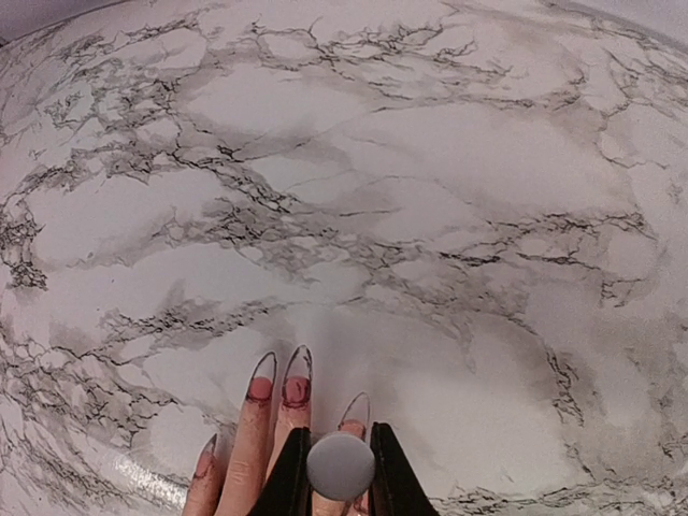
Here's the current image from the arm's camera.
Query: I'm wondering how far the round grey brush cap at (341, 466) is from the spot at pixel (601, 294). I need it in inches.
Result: 6 inches
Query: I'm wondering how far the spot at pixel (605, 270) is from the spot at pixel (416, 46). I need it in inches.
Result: 7 inches
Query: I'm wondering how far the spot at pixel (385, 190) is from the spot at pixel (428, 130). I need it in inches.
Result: 2 inches
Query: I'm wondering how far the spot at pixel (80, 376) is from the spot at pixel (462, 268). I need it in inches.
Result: 10 inches
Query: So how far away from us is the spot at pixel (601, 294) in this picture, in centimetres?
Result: 16 centimetres
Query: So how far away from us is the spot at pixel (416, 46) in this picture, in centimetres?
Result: 22 centimetres
